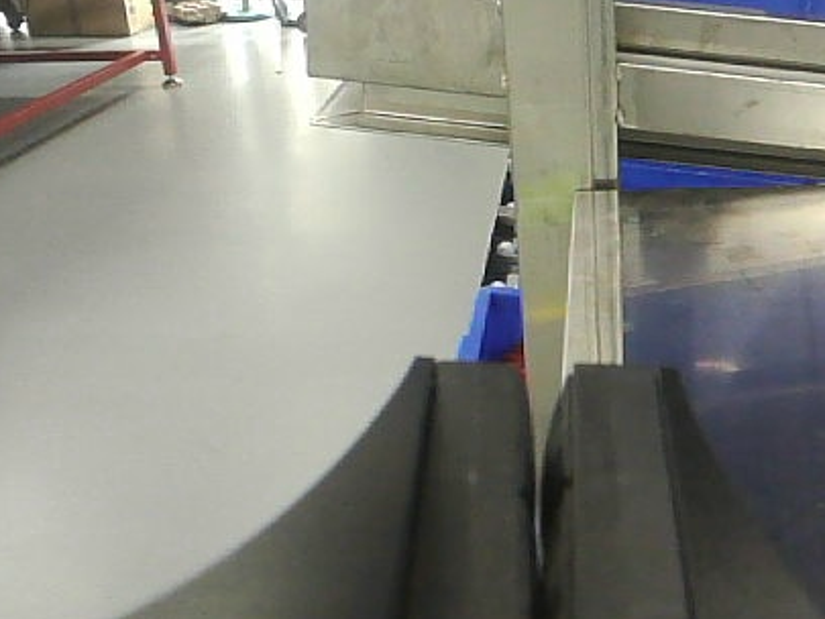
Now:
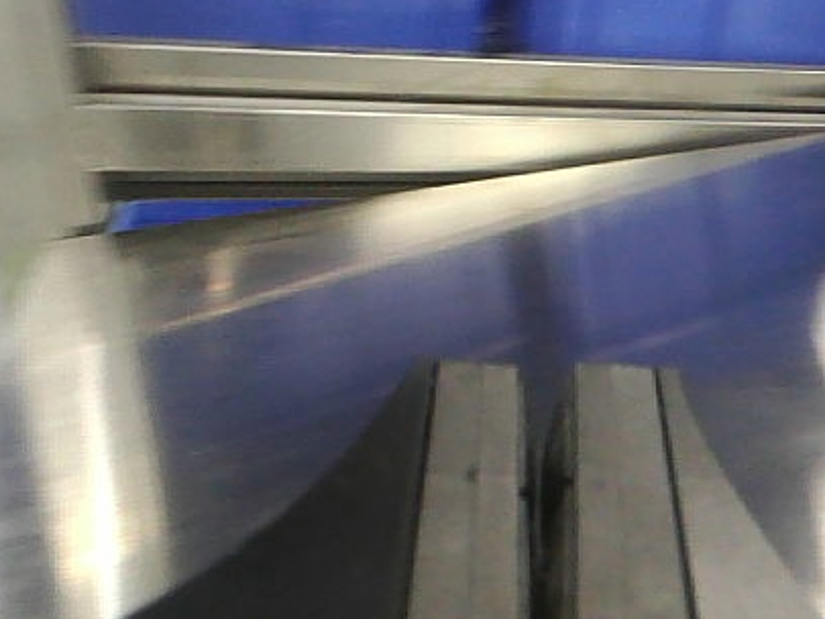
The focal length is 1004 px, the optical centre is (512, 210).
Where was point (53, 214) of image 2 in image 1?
[575, 167]
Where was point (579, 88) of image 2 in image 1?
out of view
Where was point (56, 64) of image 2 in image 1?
[601, 23]
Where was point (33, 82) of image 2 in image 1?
[578, 39]
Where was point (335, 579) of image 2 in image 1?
on the gripper
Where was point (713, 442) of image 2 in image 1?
out of view
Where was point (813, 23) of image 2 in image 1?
out of view
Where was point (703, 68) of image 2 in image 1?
out of view
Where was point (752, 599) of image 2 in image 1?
on the gripper
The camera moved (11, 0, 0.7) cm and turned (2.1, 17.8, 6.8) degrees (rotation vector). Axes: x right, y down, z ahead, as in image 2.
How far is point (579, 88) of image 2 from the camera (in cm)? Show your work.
In image 1: out of view, so can't triangulate
Depth by eye ≈ 67.3 cm
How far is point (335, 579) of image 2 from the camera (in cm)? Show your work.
In image 1: it moves with the camera, so can't triangulate
Depth by eye ≈ 7.4 cm
